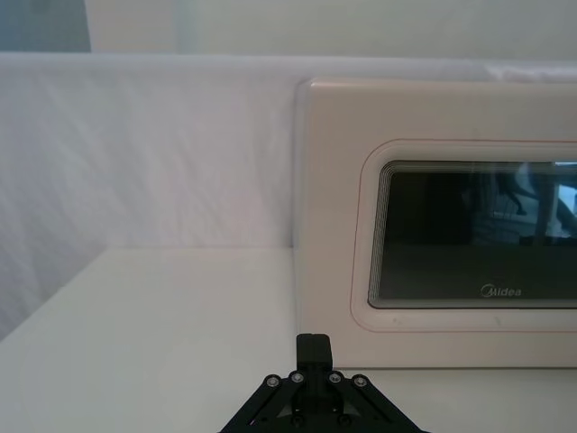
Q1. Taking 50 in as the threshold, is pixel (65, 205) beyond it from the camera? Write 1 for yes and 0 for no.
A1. 0

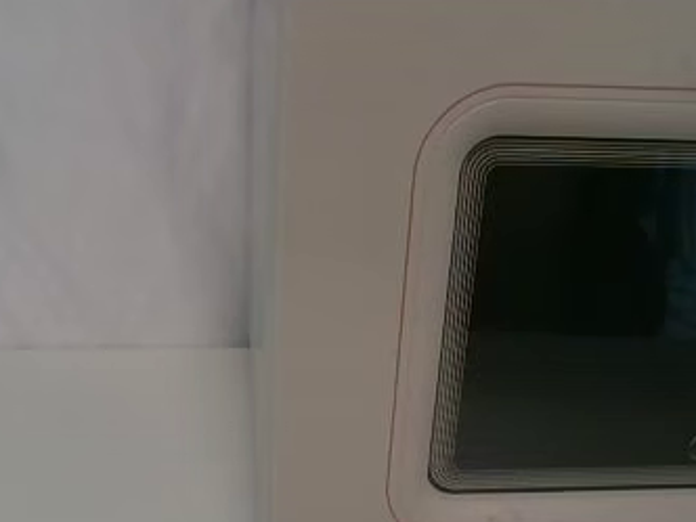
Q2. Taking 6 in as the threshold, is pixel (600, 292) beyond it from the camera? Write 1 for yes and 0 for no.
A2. 1

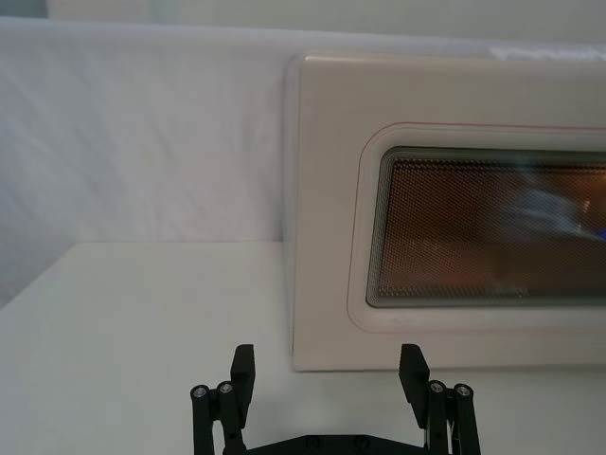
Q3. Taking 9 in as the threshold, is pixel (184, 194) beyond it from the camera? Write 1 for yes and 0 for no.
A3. 1

